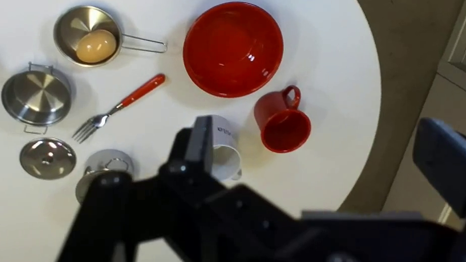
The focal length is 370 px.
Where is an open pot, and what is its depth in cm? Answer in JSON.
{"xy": [37, 96], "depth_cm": 61.1}
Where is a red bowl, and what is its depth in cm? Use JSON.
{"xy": [232, 50], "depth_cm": 63.9}
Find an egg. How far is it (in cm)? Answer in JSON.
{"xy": [97, 46], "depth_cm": 56.2}
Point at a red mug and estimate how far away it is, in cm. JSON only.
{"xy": [282, 124], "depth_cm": 67.5}
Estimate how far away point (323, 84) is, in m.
0.712
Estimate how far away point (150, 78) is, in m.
0.639
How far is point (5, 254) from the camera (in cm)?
75.4
